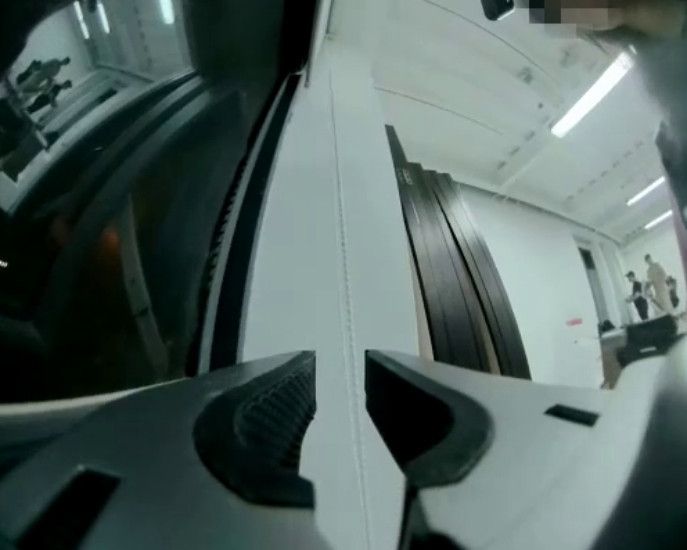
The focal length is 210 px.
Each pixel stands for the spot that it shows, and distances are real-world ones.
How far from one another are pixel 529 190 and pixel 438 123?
1796 mm

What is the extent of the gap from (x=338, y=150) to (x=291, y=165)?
0.118 metres

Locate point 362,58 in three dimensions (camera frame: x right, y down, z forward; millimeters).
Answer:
(94, -989, 662)

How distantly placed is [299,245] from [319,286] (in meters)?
0.071

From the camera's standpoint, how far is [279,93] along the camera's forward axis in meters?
0.360

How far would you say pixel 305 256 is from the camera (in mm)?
317

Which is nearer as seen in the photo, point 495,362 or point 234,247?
point 234,247

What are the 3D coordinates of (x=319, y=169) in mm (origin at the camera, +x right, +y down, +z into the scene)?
(-48, -208, 379)

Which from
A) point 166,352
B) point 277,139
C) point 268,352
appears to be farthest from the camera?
point 277,139

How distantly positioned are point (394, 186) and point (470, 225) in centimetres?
43.7

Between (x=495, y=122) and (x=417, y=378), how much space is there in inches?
95.07

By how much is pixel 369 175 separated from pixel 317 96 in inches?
13.28

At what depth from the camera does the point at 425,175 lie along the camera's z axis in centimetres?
70.4

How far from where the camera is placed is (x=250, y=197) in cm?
29.1

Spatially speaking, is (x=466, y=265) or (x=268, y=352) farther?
(x=466, y=265)

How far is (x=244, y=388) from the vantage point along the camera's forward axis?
0.212ft

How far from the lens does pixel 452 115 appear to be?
140.7 centimetres

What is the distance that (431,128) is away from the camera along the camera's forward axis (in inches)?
61.09

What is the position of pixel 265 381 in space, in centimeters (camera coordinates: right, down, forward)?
(-2.9, 4.1, 7.4)

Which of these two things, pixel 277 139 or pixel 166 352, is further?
pixel 277 139

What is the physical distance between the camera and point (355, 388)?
10.75 inches

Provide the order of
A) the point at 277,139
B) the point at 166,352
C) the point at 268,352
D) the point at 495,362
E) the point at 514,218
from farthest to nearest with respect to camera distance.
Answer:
the point at 514,218 → the point at 495,362 → the point at 277,139 → the point at 268,352 → the point at 166,352

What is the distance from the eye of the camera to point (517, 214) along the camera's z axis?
2.250 meters
